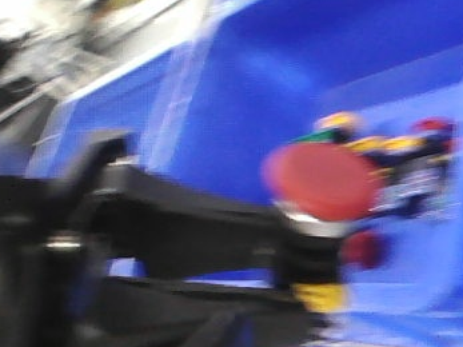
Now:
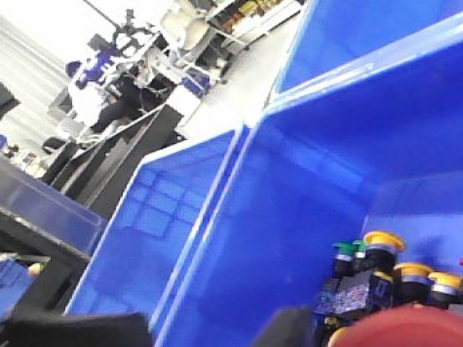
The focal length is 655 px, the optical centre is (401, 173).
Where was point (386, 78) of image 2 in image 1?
out of view
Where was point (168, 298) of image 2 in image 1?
hidden
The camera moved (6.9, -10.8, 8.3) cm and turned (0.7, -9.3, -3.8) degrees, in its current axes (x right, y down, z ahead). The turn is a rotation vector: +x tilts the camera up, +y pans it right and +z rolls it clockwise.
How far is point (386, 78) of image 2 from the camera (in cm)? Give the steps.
Match in image 1: out of view, so can't triangulate
Depth ~ 51.2 cm
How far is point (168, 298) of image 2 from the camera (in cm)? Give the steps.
Match in image 1: hidden, so can't triangulate
Depth ~ 65.4 cm
